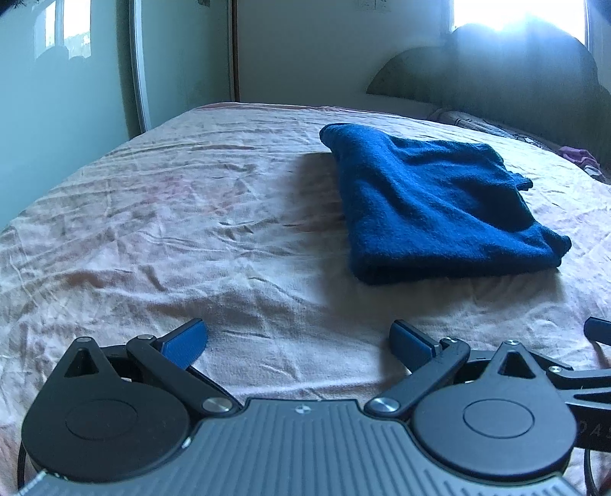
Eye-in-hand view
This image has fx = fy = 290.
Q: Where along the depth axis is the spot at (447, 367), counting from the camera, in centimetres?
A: 7.7
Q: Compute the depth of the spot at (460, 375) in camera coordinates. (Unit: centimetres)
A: 8.4
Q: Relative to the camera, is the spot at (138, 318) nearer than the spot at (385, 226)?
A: Yes
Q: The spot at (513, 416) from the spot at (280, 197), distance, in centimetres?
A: 24.3
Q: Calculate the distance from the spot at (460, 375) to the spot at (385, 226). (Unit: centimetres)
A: 10.6
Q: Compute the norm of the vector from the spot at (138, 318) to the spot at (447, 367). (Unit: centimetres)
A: 15.7
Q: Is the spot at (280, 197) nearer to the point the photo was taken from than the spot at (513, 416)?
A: No
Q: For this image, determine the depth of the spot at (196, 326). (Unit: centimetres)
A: 12.6
